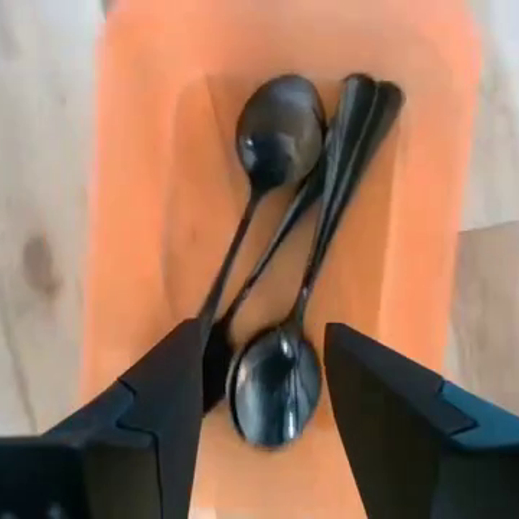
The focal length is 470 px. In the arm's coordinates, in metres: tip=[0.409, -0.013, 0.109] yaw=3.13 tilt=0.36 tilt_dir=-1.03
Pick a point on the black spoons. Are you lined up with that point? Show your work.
Black spoons: pixel (320, 231)
Where the gripper would land: (301, 283)
Offset right in the picture ≈ 0.009 m
Offset up in the picture ≈ 0.025 m
Picture right, in the arm's axes = (cos(yaw), sin(yaw)) = (cos(3.13), sin(3.13)) = (-1.000, 0.012)
Picture up, in the arm's axes = (-sin(yaw), cos(yaw)) = (-0.012, -1.000)
Move = offset right * picture right + offset up * picture up = 0.009 * (-1.000, 0.012) + 0.025 * (-0.012, -1.000) = (-0.009, -0.025) m
New position = tip + move = (0.409, -0.013) + (-0.009, -0.025) = (0.400, -0.038) m
Distance to move = sqrt((-0.009)^2 + (-0.025)^2) = 0.027 m
Lined up (within 0.02 m)? 0.027 >= 0.02, so no
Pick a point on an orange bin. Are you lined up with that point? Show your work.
Orange bin: pixel (139, 216)
Where the gripper would land: (301, 283)
Offset right in the picture ≈ -0.081 m
Offset up in the picture ≈ 0.033 m
Picture right, in the arm's axes = (cos(yaw), sin(yaw)) = (cos(3.13), sin(3.13)) = (-1.000, 0.012)
Picture up, in the arm's axes = (-sin(yaw), cos(yaw)) = (-0.012, -1.000)
Move = offset right * picture right + offset up * picture up = -0.081 * (-1.000, 0.012) + 0.033 * (-0.012, -1.000) = (0.081, -0.034) m
New position = tip + move = (0.409, -0.013) + (0.081, -0.034) = (0.490, -0.047) m
Distance to move = sqrt(0.081^2 + (-0.034)^2) = 0.088 m
Lined up (within 0.02 m)? 0.088 >= 0.02, so no
